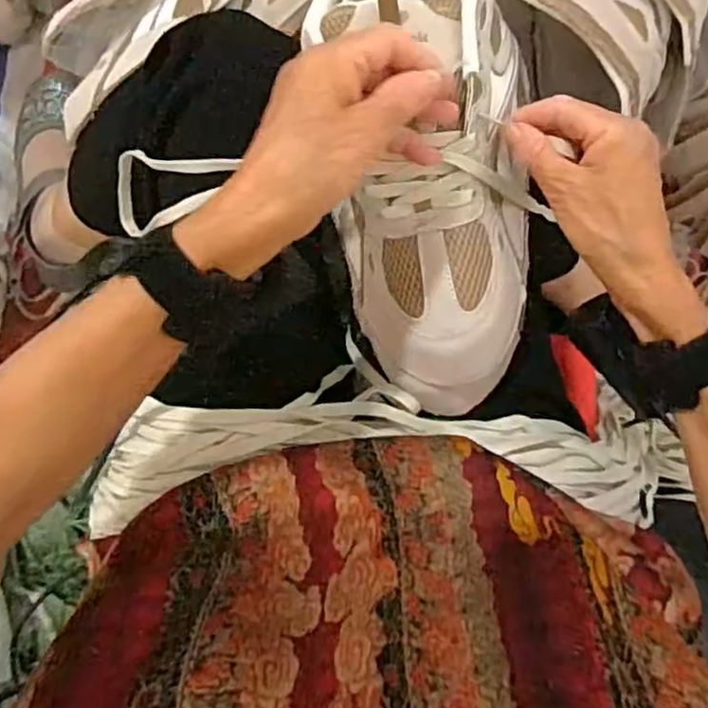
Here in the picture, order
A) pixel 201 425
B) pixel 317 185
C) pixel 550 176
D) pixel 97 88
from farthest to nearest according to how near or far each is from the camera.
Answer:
1. pixel 97 88
2. pixel 201 425
3. pixel 550 176
4. pixel 317 185

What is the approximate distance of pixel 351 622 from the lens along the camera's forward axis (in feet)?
0.932

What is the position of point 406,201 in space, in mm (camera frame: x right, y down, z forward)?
(29, -88, 372)

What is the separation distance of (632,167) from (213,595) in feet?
0.893

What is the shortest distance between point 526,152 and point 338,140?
0.403 feet

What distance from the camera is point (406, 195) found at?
371mm

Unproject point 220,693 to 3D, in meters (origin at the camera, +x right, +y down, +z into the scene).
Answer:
(-0.044, 0.110, 0.262)

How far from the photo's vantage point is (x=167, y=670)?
0.274m

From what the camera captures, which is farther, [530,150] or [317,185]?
[530,150]

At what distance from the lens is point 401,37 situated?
0.972 feet

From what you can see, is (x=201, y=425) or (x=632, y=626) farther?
(x=201, y=425)

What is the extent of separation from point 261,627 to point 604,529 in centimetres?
19.5

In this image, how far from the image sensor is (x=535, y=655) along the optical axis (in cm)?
26.7

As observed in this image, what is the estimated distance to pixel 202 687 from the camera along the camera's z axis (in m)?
0.262

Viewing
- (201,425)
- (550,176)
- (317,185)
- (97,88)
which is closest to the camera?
(317,185)

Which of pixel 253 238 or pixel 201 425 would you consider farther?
pixel 201 425

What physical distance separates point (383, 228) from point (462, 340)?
7.7 cm

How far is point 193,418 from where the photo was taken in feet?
1.371

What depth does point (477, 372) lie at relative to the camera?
15.30 inches

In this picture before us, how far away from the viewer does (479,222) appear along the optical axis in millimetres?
374

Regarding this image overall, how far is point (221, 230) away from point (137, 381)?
2.83 inches

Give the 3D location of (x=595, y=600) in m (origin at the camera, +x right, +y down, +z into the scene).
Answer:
(0.096, 0.093, 0.291)

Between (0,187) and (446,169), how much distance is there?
1.843 ft
